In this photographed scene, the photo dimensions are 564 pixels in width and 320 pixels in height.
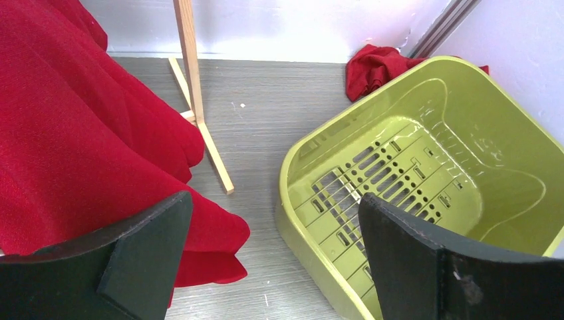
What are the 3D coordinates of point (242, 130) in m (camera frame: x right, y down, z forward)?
(-0.064, -0.059, 0.514)

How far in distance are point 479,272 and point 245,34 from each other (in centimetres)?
56.5

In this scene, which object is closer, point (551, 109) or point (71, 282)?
point (71, 282)

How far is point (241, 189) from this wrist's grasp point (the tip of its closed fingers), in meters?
0.331

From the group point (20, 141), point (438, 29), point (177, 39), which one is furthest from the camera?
point (438, 29)

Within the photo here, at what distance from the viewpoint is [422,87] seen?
0.476m

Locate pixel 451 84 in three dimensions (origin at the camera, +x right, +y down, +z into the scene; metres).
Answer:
(0.280, -0.128, 0.462)

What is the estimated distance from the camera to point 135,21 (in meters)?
0.489

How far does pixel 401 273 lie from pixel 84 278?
9.4 cm

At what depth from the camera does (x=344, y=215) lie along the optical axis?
46.7 centimetres

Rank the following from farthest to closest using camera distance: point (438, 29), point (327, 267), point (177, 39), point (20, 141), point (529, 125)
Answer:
point (438, 29)
point (177, 39)
point (529, 125)
point (327, 267)
point (20, 141)

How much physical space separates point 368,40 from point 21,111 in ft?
2.082

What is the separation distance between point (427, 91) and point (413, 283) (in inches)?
18.72

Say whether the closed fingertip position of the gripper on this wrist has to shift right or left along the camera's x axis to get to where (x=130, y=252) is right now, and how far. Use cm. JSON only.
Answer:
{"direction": "left", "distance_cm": 4.3}

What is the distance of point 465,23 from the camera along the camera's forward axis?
54.4cm

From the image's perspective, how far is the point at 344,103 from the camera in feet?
1.888

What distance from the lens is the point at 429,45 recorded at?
0.610 metres

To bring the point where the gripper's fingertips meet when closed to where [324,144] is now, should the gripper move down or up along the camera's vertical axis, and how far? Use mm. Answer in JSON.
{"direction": "up", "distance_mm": 47}

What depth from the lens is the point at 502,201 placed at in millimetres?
475

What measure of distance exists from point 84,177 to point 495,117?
0.533 metres

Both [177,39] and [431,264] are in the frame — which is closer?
[431,264]

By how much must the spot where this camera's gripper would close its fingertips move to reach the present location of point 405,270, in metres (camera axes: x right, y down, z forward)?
(0.045, 0.017, -0.054)

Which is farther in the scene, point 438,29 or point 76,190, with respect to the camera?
point 438,29

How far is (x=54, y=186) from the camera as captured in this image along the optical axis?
9.7cm

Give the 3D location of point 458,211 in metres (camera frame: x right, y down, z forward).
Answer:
(0.318, 0.084, 0.503)

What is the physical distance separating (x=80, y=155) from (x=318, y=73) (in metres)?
0.550

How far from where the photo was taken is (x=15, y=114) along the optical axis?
0.279ft
